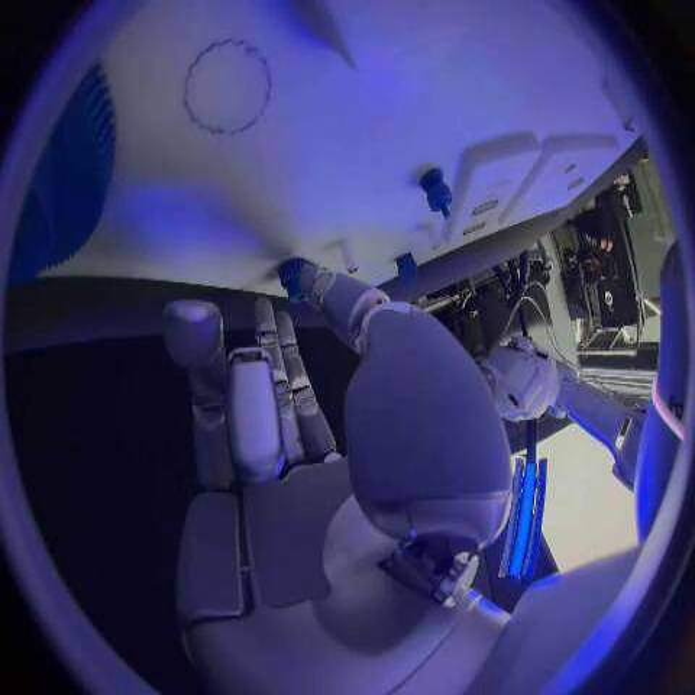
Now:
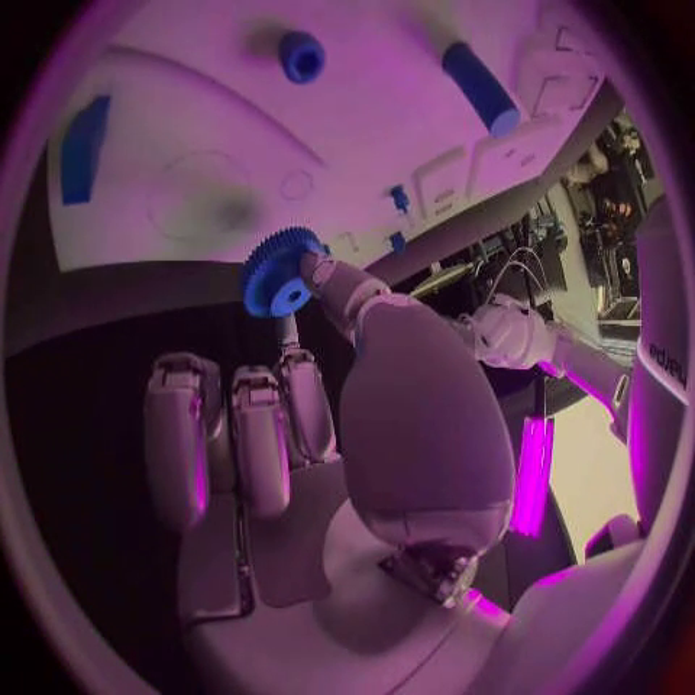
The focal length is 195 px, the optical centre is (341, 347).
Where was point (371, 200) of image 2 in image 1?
[396, 189]
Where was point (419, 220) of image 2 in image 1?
[439, 239]
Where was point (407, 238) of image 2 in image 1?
[419, 261]
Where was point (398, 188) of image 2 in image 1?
[438, 175]
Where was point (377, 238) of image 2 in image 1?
[382, 258]
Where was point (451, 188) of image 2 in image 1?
[495, 199]
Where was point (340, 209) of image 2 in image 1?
[338, 188]
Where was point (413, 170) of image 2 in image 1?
[465, 147]
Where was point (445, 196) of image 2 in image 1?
[486, 207]
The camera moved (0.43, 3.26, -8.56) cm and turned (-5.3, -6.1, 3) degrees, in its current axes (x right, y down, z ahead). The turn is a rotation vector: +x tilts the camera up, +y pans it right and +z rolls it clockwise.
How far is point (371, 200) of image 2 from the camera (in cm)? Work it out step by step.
Match in image 1: (396, 189)
Lens distortion: too large to triangulate
Depth by eye ≈ 16.4 cm
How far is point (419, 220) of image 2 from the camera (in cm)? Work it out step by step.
Match in image 1: (439, 239)
Lens distortion: too large to triangulate
Depth by eye ≈ 24.1 cm
